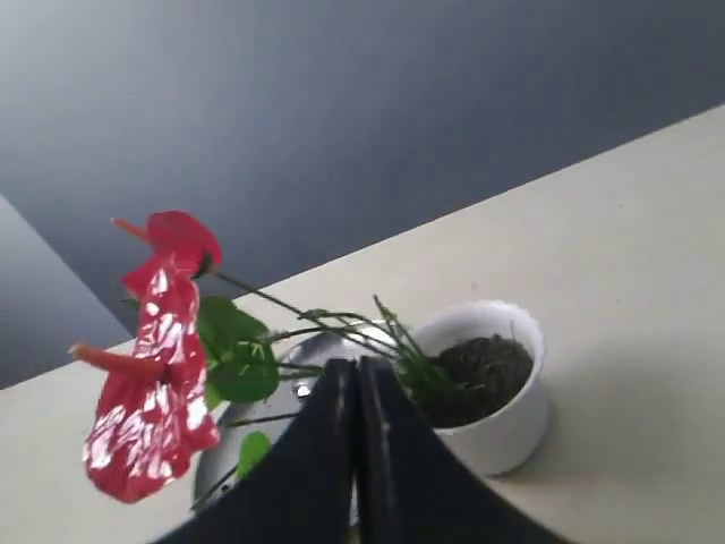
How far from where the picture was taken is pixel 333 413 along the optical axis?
91mm

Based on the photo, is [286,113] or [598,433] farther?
[286,113]

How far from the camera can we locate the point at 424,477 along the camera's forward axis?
0.074 m

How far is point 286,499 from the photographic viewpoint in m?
0.068

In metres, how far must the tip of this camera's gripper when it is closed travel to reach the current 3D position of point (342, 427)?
0.033

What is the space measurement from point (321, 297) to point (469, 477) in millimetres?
687

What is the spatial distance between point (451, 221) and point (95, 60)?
73.9 cm

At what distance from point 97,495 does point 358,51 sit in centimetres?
74.4

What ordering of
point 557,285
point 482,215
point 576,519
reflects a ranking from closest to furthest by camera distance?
point 576,519 < point 557,285 < point 482,215

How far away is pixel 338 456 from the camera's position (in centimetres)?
8.0

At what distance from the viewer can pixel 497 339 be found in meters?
0.440

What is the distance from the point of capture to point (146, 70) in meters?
1.024

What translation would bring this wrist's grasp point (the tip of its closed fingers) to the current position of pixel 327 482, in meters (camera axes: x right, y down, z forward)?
(-0.004, -0.002, -0.048)

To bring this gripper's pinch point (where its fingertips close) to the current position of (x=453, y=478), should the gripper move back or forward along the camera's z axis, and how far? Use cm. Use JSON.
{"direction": "back", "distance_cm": 4.7}

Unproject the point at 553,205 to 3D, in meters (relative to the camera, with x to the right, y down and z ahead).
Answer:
(0.225, -0.051, 0.657)

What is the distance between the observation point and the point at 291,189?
111.2cm

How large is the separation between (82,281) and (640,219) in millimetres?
1262

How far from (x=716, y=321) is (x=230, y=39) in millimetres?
840

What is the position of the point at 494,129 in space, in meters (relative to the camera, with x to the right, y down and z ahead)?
(0.235, -0.210, 0.989)

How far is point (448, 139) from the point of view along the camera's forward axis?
1.009 meters

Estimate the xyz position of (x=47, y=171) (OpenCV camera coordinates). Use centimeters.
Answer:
(-66.8, -16.4, 119.8)

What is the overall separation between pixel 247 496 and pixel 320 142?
39.57 inches

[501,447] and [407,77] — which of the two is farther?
[407,77]

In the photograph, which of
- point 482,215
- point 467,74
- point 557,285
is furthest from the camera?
point 467,74

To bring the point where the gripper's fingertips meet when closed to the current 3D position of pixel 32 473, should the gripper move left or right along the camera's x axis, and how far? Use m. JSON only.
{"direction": "left", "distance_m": 0.437}

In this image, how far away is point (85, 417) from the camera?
2.628 ft
